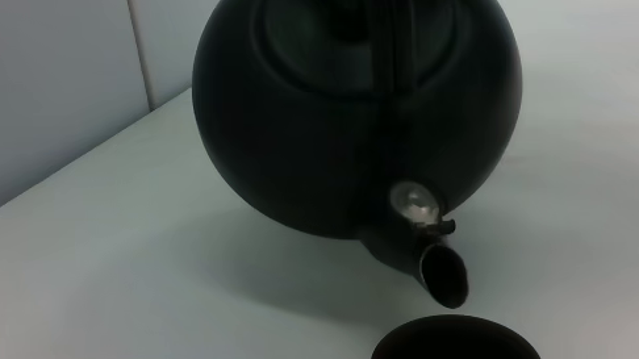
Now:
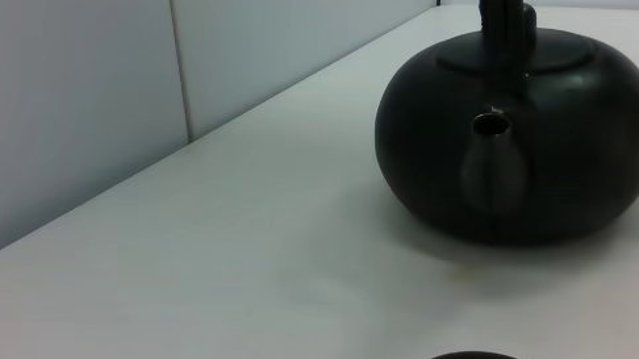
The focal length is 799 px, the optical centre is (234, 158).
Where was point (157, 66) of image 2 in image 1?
[110, 33]
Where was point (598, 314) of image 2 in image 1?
[571, 267]
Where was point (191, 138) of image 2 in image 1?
[152, 106]
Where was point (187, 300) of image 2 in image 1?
[151, 276]
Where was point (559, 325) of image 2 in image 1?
[531, 280]
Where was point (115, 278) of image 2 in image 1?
[76, 257]
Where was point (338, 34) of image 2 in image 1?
out of view
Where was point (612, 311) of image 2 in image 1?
[584, 262]
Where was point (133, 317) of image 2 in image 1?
[96, 297]
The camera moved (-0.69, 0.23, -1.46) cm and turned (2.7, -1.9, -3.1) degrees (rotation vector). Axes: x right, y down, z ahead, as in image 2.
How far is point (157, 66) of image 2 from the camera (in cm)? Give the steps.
In image 1: (110, 33)
Lens distortion: small
Without the rotation = (110, 33) rotated by (-2.7, 1.9, 3.1) degrees = (144, 66)
Shift in x = 144 - 157 = -13 px
Pixels from centre = 144 - 234 = -90 px
Depth = (focal length × move right - pixels from centre × move ahead) / shift = (799 × (-0.69) - (-90) × (-1.46)) / (-13) = (-551.31 - 131.4) / (-13) = -682.71 / (-13) = 52.5 cm
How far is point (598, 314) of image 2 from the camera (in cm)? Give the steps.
In image 1: (571, 267)
Lens distortion: small
Without the rotation = (571, 267) rotated by (-2.7, 1.9, 3.1) degrees = (598, 327)
Shift in y = 327 - 314 = 13 px
Pixels from centre = 327 - 158 = 169 px
Depth = (focal length × move down - pixels from centre × move ahead) / shift = (799 × 0.23 - 169 × (-1.46)) / 13 = (183.77 - (-246.74)) / 13 = 430.51 / 13 = 33.1 cm
